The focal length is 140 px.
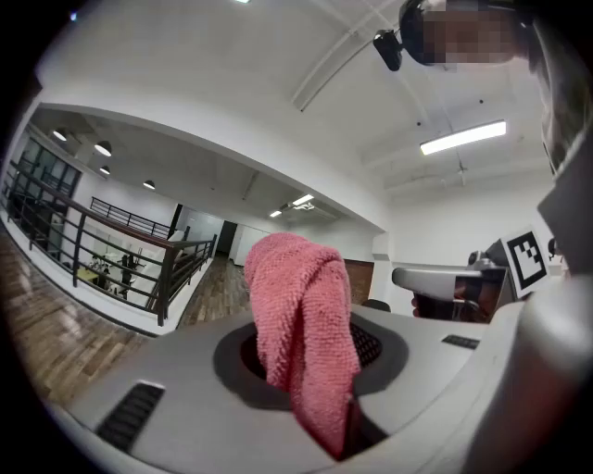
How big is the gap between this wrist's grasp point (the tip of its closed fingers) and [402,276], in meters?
0.108

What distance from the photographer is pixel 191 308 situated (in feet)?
5.051

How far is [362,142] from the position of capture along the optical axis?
2161 mm

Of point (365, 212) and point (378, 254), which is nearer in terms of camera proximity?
point (365, 212)

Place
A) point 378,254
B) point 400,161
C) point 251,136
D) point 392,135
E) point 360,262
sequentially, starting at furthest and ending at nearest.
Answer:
1. point 360,262
2. point 378,254
3. point 400,161
4. point 392,135
5. point 251,136

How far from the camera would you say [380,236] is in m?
2.963

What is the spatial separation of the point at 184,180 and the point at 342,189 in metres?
6.013

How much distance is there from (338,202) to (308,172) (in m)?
0.645

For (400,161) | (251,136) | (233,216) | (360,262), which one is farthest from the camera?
(233,216)

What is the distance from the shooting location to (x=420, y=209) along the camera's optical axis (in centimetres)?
246.8

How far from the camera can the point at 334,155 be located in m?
2.095

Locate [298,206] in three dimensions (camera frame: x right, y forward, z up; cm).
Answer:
(-28.4, 436.6, 75.7)

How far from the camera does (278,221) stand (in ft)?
21.259

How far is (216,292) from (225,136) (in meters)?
2.820

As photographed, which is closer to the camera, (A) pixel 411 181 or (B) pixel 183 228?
(A) pixel 411 181

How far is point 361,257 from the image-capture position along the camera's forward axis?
351.7cm

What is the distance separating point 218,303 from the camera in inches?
80.23

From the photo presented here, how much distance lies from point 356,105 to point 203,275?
4.682 meters

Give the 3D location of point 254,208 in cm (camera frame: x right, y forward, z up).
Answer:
(-238.2, 592.4, 97.9)

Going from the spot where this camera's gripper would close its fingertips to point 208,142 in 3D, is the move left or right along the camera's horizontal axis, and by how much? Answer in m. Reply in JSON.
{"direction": "left", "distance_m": 1.080}

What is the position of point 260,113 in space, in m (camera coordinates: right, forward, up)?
(-0.621, 1.461, 1.551)

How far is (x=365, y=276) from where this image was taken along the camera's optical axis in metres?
3.307

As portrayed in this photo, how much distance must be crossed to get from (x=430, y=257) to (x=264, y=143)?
131.06 inches

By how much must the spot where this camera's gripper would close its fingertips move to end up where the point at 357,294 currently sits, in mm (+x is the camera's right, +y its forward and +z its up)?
(1271, 3200, -1621)

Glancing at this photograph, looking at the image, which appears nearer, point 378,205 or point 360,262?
point 378,205

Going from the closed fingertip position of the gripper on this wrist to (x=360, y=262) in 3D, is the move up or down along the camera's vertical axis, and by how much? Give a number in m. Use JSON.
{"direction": "down", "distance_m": 0.803}

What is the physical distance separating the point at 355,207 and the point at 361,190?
0.426 m
